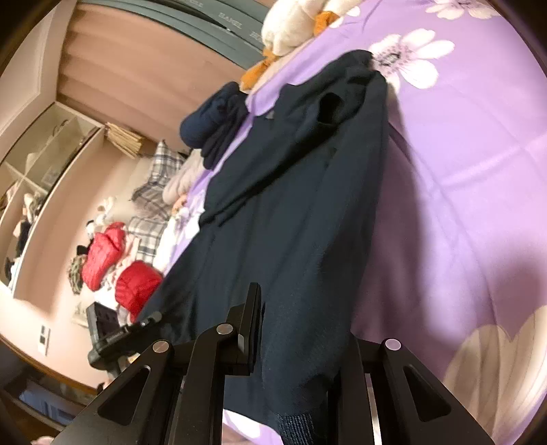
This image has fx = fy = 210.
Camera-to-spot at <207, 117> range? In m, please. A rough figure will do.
0.7
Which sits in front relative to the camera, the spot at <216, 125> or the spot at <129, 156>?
spot at <216, 125>
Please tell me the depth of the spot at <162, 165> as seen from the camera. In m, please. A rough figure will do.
1.3
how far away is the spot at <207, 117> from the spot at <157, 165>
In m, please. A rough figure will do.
0.9
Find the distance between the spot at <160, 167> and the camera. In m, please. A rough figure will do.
1.3
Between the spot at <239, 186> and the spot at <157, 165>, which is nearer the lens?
spot at <239, 186>
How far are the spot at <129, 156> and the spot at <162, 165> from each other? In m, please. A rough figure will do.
0.7
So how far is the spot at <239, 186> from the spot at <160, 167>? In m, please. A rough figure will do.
1.3
